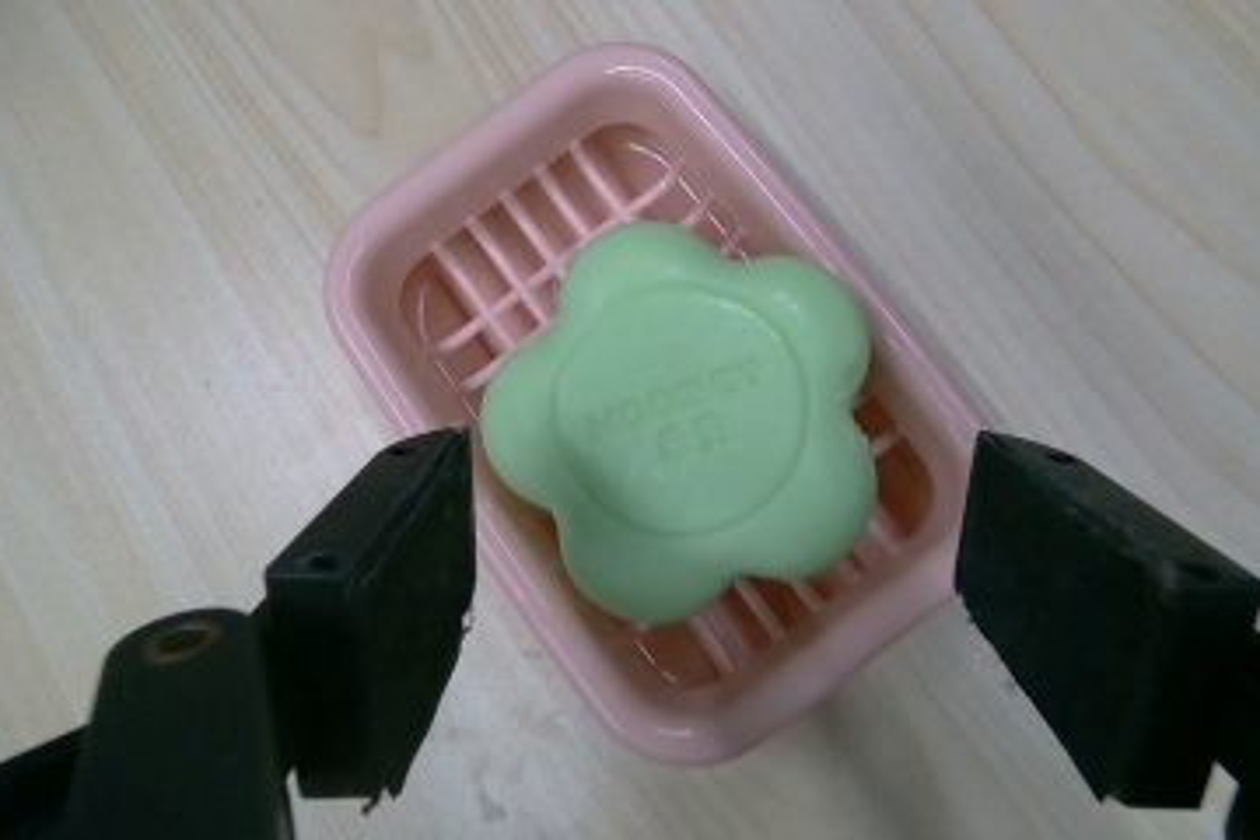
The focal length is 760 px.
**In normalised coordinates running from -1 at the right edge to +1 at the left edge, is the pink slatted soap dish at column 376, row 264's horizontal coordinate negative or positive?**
positive

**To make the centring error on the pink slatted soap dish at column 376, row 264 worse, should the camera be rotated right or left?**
right

